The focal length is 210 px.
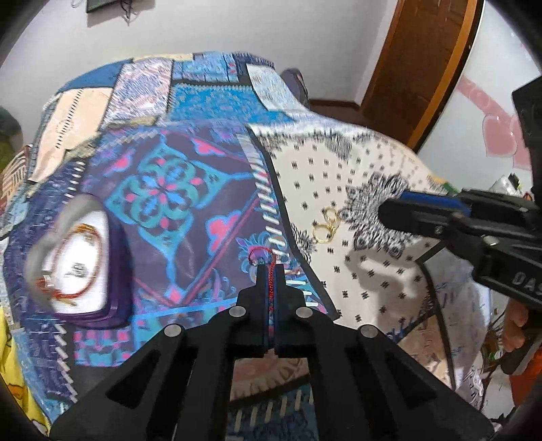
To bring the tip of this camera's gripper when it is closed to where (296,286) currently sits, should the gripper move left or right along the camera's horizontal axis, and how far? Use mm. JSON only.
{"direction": "right", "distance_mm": 19}

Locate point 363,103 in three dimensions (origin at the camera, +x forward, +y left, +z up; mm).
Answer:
(1749, -944, 1176)

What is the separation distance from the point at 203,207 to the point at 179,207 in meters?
0.021

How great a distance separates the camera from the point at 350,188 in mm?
228

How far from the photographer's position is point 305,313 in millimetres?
77

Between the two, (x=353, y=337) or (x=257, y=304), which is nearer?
(x=353, y=337)

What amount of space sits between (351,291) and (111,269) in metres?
0.178

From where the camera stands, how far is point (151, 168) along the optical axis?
16.7 centimetres

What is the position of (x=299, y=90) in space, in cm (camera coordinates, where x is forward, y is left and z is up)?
(124.3, -19.0, 88.9)

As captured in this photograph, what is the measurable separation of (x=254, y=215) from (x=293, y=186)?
5.4 cm

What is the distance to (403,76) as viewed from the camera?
1.208 m

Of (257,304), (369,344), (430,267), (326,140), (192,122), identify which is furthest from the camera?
(326,140)

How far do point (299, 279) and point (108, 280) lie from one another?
13.5 cm

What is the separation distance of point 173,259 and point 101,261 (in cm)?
5.6

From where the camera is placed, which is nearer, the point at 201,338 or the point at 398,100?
the point at 201,338

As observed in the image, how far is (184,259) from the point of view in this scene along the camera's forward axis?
0.142 meters

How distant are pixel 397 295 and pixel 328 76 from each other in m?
1.917

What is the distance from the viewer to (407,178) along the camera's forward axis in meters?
0.210

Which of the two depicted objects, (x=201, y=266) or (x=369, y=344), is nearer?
(x=369, y=344)

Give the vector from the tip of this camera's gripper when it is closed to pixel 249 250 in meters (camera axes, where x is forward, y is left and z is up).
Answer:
(0.032, 0.017, 0.010)

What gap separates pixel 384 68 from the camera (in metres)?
1.337

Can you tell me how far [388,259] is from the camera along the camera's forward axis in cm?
16.8

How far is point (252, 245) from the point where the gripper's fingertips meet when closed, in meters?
0.041

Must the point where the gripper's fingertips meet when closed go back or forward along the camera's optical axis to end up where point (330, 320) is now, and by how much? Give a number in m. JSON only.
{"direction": "back", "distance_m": 0.058}

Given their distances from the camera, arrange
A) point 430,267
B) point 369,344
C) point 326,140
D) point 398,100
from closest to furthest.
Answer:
point 369,344
point 430,267
point 326,140
point 398,100

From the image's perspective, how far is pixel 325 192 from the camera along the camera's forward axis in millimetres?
215

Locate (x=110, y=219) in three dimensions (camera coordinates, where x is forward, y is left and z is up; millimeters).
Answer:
(116, 115, -1)
